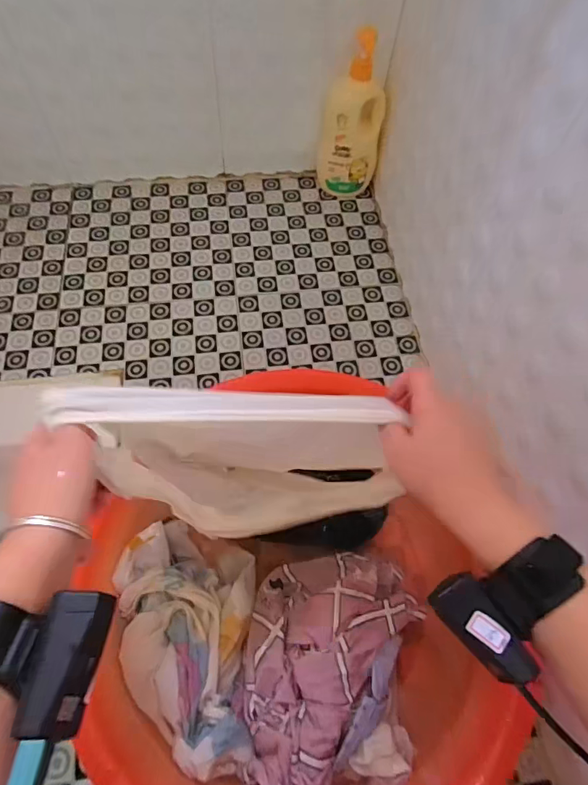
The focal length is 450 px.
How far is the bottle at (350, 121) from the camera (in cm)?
74.5
